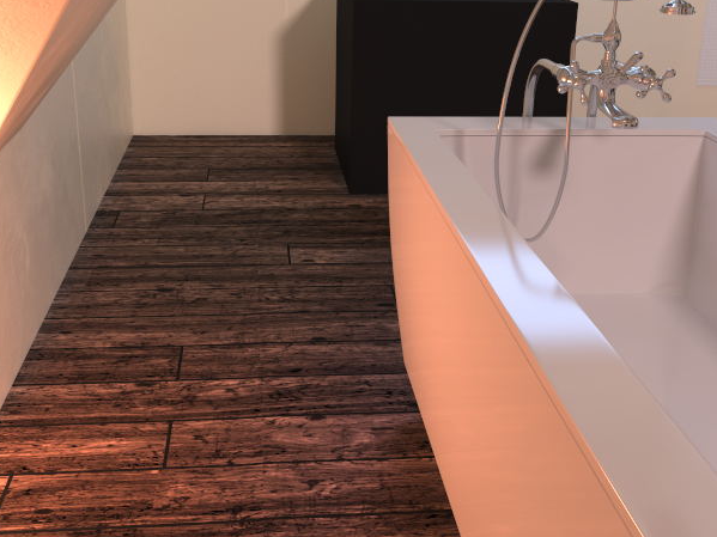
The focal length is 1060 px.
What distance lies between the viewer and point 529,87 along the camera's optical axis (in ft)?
8.06

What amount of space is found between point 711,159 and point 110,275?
73.0 inches

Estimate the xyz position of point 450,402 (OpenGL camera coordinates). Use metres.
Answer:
(0.15, -0.22, -1.76)

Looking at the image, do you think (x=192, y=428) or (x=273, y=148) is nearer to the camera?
(x=192, y=428)

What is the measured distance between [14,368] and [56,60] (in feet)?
2.95

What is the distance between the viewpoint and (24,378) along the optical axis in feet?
8.61

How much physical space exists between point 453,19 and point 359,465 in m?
2.26

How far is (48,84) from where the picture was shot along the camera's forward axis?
7.90 feet

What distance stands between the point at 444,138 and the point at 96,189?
2016 millimetres

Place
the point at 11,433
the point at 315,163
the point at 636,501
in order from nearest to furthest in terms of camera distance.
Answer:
the point at 636,501 → the point at 11,433 → the point at 315,163

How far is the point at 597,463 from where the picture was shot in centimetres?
97

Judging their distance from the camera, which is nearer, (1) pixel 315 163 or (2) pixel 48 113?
(2) pixel 48 113

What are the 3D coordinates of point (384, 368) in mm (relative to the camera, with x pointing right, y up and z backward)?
(68, -255, -2700)

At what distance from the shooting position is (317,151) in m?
4.95

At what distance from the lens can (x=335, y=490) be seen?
2.16 meters

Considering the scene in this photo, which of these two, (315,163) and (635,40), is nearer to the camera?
(315,163)

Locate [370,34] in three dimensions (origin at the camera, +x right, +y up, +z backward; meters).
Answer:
(0.05, 0.89, -4.01)

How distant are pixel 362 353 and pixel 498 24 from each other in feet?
5.87

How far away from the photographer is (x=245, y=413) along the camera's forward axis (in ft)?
8.10

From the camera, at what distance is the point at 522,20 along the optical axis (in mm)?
4044

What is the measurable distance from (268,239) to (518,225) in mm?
1463

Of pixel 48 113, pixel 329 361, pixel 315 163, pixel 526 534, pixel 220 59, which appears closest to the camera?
pixel 526 534

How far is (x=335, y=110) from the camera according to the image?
4898 mm
